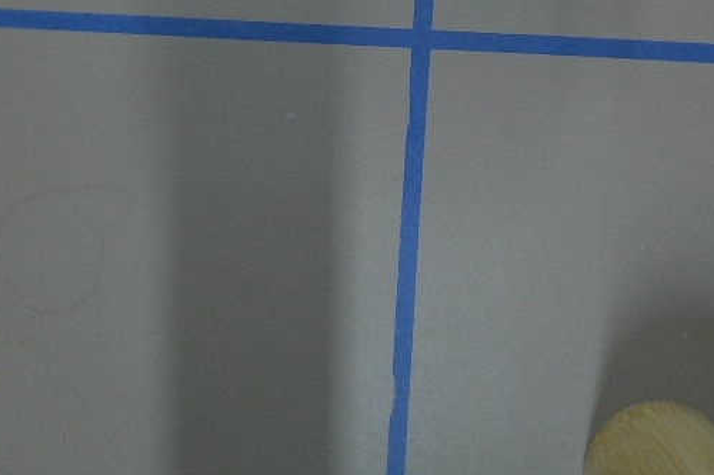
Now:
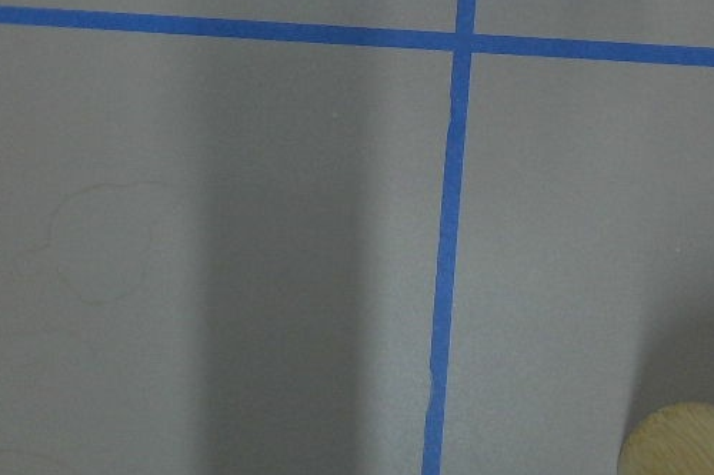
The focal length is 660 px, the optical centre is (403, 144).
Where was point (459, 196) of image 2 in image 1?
[419, 196]
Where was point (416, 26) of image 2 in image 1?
[373, 23]
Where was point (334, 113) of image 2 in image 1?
[290, 113]
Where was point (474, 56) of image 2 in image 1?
[433, 53]
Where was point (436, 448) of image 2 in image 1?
[400, 452]
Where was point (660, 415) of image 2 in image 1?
[625, 415]
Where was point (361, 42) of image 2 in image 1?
[317, 39]
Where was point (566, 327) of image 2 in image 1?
[530, 327]
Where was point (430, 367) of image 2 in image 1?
[393, 371]
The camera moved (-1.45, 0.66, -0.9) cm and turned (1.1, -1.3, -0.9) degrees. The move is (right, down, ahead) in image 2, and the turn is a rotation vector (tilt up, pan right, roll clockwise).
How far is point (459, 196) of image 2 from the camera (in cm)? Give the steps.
Match in image 1: (419, 196)
Lens distortion: small
With the camera's turn undone = (419, 196) rotated by (-1.1, 1.3, 0.9) degrees = (433, 209)
Disparity in x = 433 - 459 = -26 px
Pixels from centre = 433 - 403 = 30 px
Depth = (focal length * move right - pixels from centre * move ahead) / disparity = (660 * (-1.45) - 30 * (-0.9)) / (-26) = (-957 - (-27)) / (-26) = -930 / (-26) = 35.8 cm
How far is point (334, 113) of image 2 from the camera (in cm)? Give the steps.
Match in image 1: (290, 113)
Lens distortion: small
With the camera's turn undone = (290, 113) rotated by (-1.1, 1.3, 0.9) degrees = (306, 124)
Disparity in x = 306 - 334 = -28 px
Pixels from centre = 306 - 403 = -97 px
Depth = (focal length * move right - pixels from centre * move ahead) / disparity = (660 * (-1.45) - (-97) * (-0.9)) / (-28) = (-957 - 87.3) / (-28) = -1044.3 / (-28) = 37.3 cm
